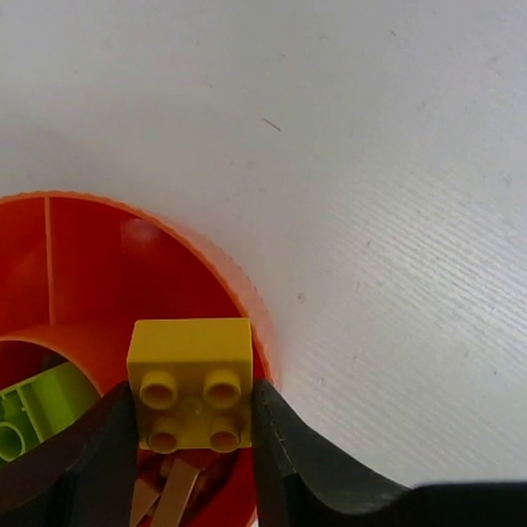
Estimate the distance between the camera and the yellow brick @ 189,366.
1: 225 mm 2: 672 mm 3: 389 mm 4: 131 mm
4
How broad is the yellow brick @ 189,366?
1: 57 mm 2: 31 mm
2
